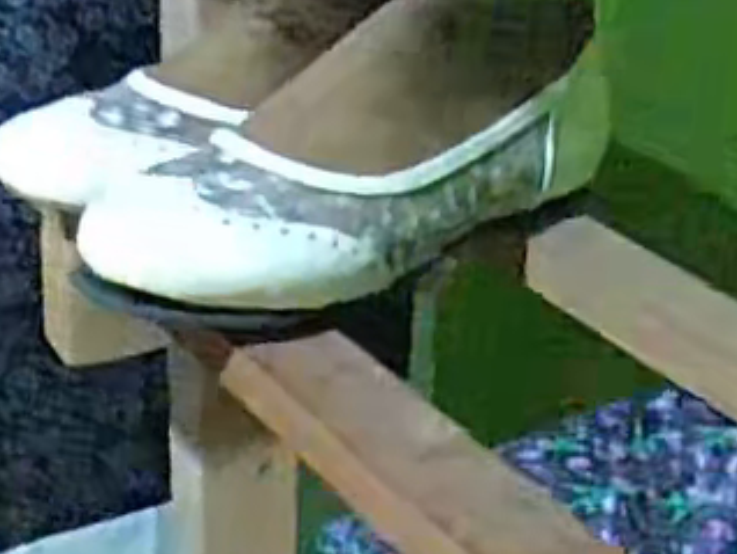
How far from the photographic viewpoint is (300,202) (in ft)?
1.504

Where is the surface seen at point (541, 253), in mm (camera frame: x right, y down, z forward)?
(68, -9, 549)

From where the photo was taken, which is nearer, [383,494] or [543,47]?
[383,494]

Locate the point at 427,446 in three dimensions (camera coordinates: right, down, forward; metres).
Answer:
(0.018, 0.051, 0.419)

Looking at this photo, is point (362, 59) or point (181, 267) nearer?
point (181, 267)

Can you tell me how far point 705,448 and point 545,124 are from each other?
139 millimetres

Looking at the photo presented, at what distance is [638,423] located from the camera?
0.505m

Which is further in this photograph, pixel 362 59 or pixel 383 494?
pixel 362 59

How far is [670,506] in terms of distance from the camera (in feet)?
1.551

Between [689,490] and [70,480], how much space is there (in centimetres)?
37.7

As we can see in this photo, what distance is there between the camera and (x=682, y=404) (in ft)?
1.676

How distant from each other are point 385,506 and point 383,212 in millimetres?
115

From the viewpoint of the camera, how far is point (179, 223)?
443mm

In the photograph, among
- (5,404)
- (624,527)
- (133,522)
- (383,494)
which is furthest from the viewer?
(133,522)

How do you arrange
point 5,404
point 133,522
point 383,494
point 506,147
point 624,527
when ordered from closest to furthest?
point 383,494
point 624,527
point 506,147
point 5,404
point 133,522

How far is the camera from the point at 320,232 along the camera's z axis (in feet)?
1.493

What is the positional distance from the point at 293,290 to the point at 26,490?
1.097 feet

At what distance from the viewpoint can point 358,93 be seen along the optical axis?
0.481 m

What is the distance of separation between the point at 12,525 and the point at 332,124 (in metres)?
0.361

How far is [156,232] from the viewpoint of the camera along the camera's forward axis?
0.442 m

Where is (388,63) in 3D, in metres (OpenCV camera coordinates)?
(0.007, -0.074, 0.483)

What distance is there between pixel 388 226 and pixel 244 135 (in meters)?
0.060

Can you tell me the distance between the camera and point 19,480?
0.723m
